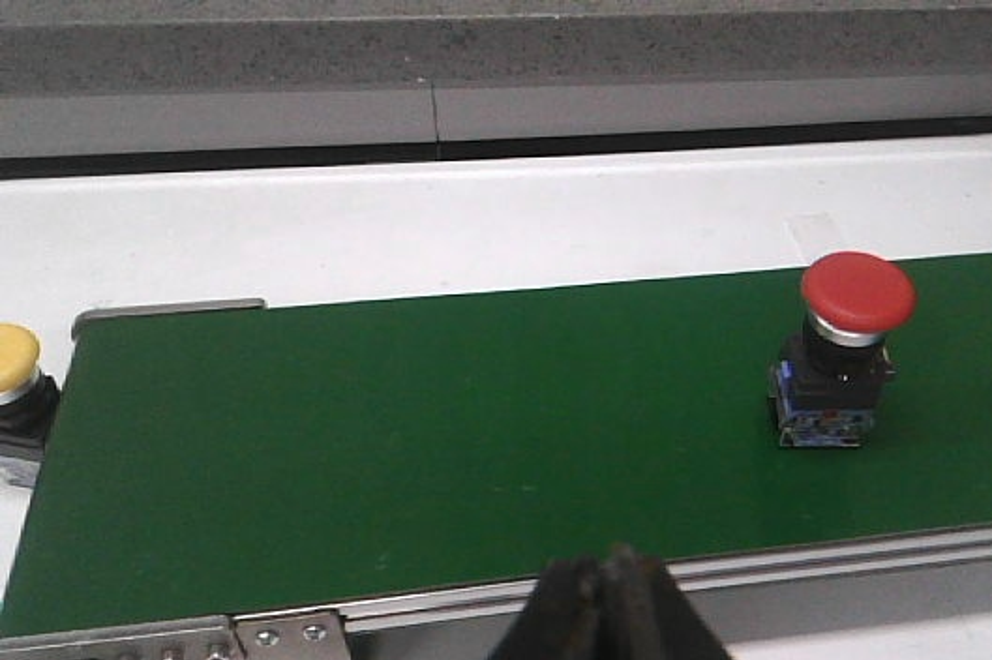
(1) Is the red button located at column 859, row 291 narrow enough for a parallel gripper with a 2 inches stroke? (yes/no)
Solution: Yes
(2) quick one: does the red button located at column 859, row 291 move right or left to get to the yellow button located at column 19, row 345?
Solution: left
